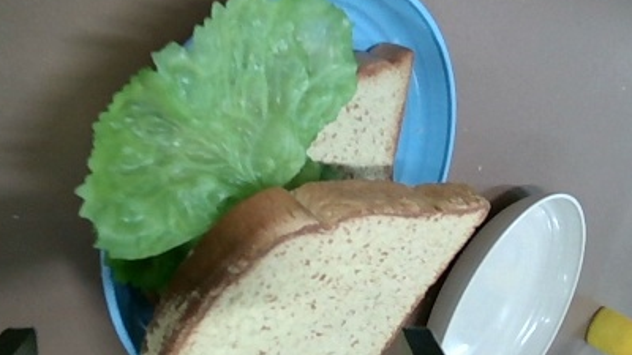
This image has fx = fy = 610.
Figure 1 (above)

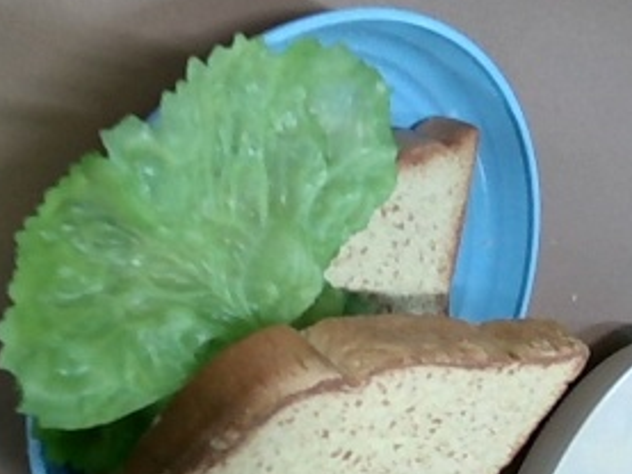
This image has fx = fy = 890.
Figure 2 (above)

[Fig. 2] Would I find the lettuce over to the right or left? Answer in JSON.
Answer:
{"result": "left"}
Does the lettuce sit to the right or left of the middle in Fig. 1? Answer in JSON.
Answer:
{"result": "left"}
